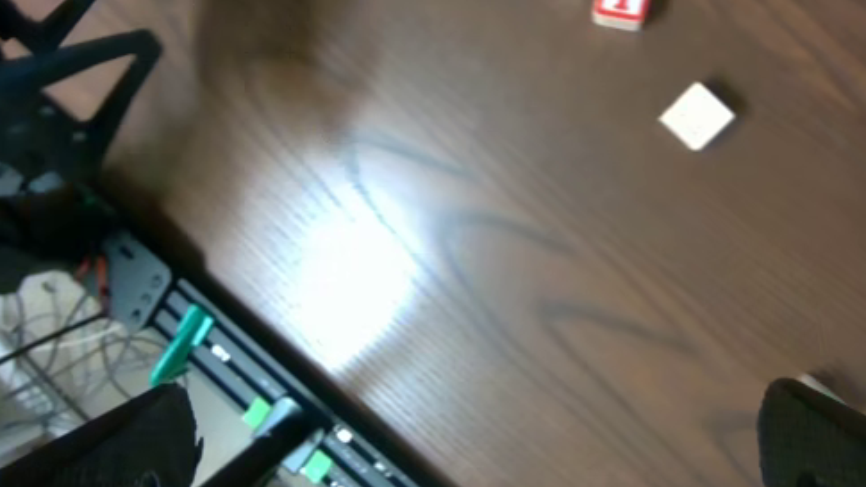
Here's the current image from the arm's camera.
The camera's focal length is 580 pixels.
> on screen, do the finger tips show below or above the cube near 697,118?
below
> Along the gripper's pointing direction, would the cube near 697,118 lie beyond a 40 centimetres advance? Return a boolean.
false
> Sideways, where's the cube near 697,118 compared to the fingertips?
13.8 centimetres right
